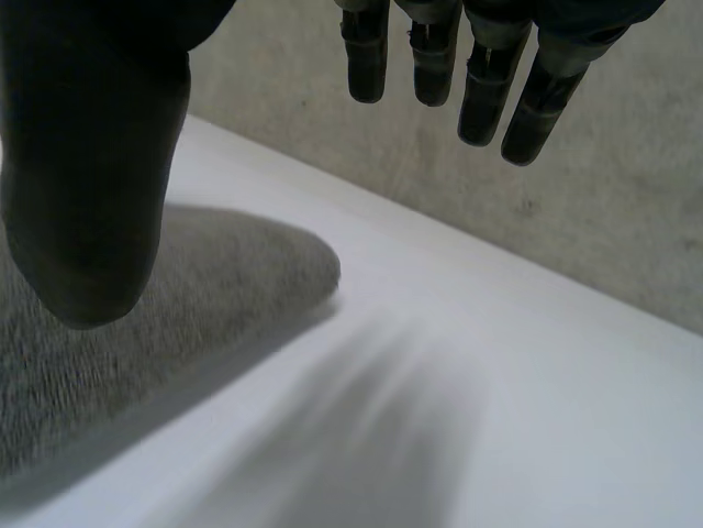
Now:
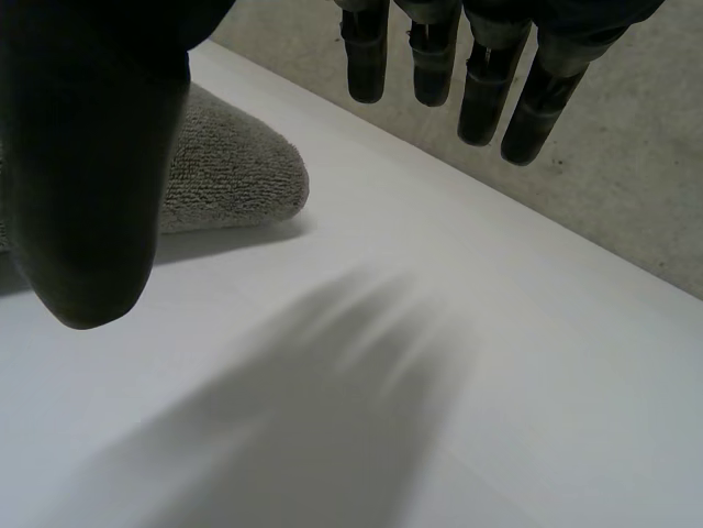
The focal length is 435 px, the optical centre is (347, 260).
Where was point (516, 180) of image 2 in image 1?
[491, 225]
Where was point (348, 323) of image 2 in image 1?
[330, 414]
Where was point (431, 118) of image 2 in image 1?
[401, 170]
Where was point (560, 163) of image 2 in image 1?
[531, 205]
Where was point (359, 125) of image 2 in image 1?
[332, 184]
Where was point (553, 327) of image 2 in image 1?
[540, 385]
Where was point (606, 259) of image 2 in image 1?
[587, 296]
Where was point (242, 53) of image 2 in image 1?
[212, 121]
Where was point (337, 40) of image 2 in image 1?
[304, 103]
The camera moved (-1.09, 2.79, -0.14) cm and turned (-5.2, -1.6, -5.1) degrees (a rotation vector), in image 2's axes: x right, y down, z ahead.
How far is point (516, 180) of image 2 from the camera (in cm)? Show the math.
Match in image 1: (491, 225)
Lens distortion: small
With the camera's turn undone = (491, 225) rotated by (5.2, 1.6, 5.1) degrees = (511, 198)
Disparity in y = 198 − 180 = 18 px
Pixels from centre = 198 − 260 = -62 px
Depth = (focal length × move down − pixels from centre × move ahead) / disparity = (435 × 2.79 − (-62) × (-0.14)) / 18 = (1213.65 − 8.68) / 18 = 1204.97 / 18 = 66.9 cm
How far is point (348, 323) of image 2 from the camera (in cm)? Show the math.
Match in image 1: (330, 414)
Lens distortion: small
With the camera's turn undone = (330, 414) rotated by (5.2, 1.6, 5.1) degrees = (331, 369)
Disparity in y = 369 − 323 = 46 px
Pixels from centre = 369 − 260 = 109 px
Depth = (focal length × move down − pixels from centre × move ahead) / disparity = (435 × 2.79 − 109 × (-0.14)) / 46 = (1213.65 − (-15.26)) / 46 = 1228.91 / 46 = 26.7 cm
